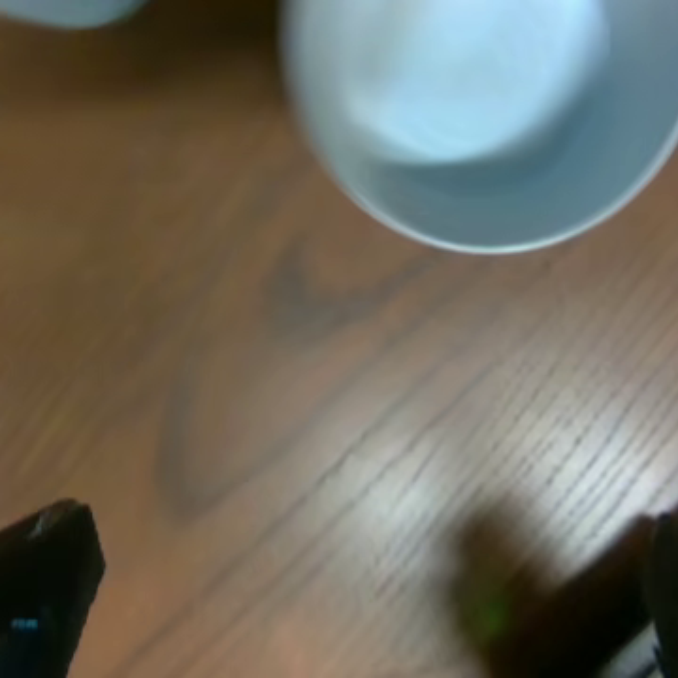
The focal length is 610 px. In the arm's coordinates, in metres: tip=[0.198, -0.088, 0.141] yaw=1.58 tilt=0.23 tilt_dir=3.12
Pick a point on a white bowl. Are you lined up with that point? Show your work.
White bowl: pixel (488, 176)
Where the gripper would land: (362, 347)
Offset right in the image ~ 0.047 m
Offset up in the image ~ 0.067 m
Image right, in the arm's axes = (cos(yaw), sin(yaw)) = (cos(1.58), sin(1.58)) = (-0.009, 1.000)
Image up, in the arm's axes = (-sin(yaw), cos(yaw)) = (-1.000, -0.009)
Move = offset right * image right + offset up * image up = 0.047 * (-0.009, 1.000) + 0.067 * (-1.000, -0.009) = (-0.067, 0.046) m
New position = tip + move = (0.198, -0.088) + (-0.067, 0.046) = (0.131, -0.042) m
Distance to move = sqrt((-0.067)**2 + 0.046**2) = 0.081 m
Lined up (within 0.02 m)? 0.081 >= 0.02, so no
